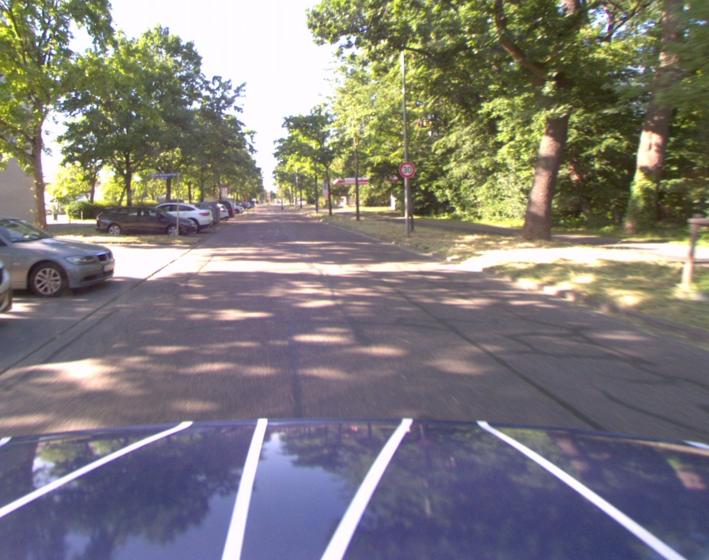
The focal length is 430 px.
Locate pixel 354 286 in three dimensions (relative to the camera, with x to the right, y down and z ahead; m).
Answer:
(-0.07, 0.10, 8.78)

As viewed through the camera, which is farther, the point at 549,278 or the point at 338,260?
the point at 338,260

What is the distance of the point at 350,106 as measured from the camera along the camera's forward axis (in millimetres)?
28263

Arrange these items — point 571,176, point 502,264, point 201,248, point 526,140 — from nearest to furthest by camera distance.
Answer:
point 502,264, point 201,248, point 526,140, point 571,176

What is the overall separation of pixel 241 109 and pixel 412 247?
27.4m

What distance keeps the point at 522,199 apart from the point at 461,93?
243 inches

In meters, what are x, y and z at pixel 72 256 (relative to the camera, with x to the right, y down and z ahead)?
(-4.95, -0.34, 6.74)

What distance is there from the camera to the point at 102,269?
708 cm

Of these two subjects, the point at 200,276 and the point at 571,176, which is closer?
the point at 200,276

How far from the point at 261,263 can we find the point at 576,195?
47.8 feet

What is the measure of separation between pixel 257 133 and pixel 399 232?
32.1 m

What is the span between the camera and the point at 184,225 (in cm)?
1798

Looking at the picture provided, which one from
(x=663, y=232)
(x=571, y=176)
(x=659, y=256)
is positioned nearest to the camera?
(x=659, y=256)

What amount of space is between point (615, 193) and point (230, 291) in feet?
54.7

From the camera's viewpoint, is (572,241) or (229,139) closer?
(572,241)

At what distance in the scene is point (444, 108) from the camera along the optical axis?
27.5 m

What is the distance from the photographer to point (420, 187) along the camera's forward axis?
114ft

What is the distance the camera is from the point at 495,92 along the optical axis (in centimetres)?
2141

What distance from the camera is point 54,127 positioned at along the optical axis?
48.5 feet

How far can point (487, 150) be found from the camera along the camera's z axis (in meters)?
26.8

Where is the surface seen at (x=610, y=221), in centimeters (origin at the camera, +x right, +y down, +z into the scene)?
(986, -254, 1949)

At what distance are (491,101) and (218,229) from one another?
1702cm

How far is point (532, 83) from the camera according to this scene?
13.0m
